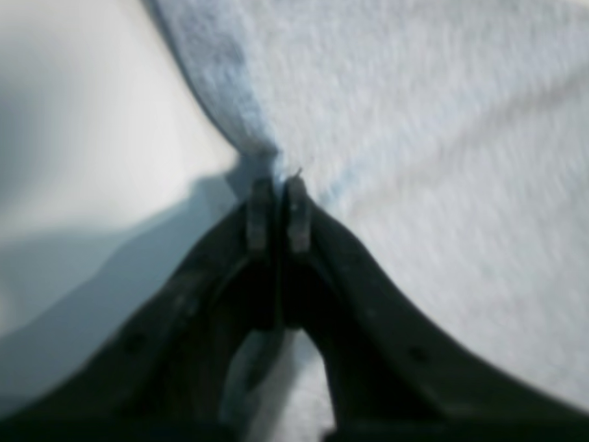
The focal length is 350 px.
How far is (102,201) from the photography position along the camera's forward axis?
0.11 m

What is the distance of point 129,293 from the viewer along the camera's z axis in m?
0.11

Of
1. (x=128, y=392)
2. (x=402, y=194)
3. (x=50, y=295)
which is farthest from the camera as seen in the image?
(x=402, y=194)

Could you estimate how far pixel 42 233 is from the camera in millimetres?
101

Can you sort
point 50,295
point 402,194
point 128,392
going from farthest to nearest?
point 402,194 → point 50,295 → point 128,392

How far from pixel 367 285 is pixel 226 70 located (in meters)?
0.09

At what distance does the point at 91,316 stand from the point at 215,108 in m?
0.08

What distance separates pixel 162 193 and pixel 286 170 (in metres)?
0.04

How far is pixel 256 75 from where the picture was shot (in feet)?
0.40

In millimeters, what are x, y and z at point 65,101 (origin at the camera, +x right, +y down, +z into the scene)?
(-69, -36, 104)

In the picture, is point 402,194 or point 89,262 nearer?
point 89,262

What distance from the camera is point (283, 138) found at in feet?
0.41

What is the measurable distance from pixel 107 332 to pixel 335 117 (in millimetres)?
107

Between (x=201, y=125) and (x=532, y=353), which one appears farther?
(x=532, y=353)

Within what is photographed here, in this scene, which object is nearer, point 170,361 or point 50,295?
point 170,361

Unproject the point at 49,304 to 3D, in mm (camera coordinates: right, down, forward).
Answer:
(-72, 25, 101)

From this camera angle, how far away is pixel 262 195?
0.329 feet

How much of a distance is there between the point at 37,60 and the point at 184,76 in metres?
0.04

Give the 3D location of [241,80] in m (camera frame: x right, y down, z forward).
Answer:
(-0.018, -0.047, 0.119)

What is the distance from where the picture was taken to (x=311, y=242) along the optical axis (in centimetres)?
9.2

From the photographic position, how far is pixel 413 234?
0.483 ft

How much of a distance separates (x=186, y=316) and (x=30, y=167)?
0.242 ft

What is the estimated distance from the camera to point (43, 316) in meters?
0.10
